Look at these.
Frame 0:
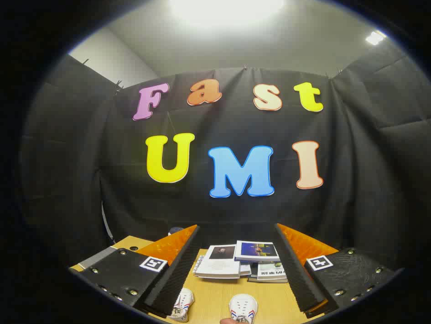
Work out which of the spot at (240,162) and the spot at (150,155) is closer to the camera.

Between the spot at (240,162) and the spot at (150,155), the one that comes first in depth is the spot at (240,162).

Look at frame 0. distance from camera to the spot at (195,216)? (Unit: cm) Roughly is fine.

By my estimate, the spot at (195,216) is 81 cm from the camera.

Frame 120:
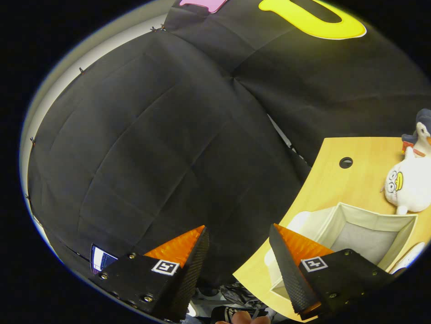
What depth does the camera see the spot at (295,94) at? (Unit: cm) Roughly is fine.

Measured from the camera, the spot at (295,94) is 58 cm away.

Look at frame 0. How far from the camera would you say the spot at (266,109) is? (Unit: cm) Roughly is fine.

Looking through the camera, the spot at (266,109) is about 82 cm away.

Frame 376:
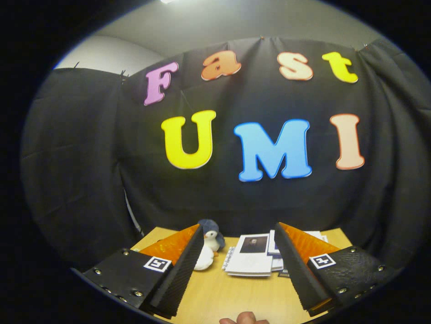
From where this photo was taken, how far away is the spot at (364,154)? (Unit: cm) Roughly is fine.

By my estimate, the spot at (364,154) is 47 cm from the camera.

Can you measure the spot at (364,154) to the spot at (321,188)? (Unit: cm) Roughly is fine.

Measured point to point, the spot at (364,154) and the spot at (321,188) are 32 cm apart.

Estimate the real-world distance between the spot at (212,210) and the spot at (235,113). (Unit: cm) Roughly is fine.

Measured point to point, the spot at (212,210) and the spot at (235,113) are 59 cm apart.

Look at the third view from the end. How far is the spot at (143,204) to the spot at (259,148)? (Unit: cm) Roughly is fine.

The vector from the spot at (143,204) to the spot at (259,148) has a length of 84 cm.

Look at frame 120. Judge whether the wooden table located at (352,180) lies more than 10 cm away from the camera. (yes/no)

yes

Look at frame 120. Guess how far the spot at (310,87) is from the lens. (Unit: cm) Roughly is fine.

The camera is separated from the spot at (310,87) by 47 cm.

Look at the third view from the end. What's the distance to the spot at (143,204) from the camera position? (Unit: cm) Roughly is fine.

In camera coordinates, the spot at (143,204) has a depth of 89 cm.

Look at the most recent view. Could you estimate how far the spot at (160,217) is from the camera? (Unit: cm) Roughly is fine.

Looking through the camera, the spot at (160,217) is about 95 cm away.

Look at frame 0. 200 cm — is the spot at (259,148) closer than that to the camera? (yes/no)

yes

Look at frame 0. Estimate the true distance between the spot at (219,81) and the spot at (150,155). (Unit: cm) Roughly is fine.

Going straight from the spot at (219,81) to the spot at (150,155) covers 74 cm.

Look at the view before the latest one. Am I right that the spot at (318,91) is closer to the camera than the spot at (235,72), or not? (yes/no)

yes

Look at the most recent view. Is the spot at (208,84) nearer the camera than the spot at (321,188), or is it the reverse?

Of the spot at (208,84) and the spot at (321,188), nearest the camera position is the spot at (321,188).

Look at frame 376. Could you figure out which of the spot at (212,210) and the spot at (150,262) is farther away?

Between the spot at (150,262) and the spot at (212,210), the one that lies farther from the camera is the spot at (212,210).

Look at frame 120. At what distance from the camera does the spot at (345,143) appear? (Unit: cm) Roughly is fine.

The range from the camera to the spot at (345,143) is 47 cm.

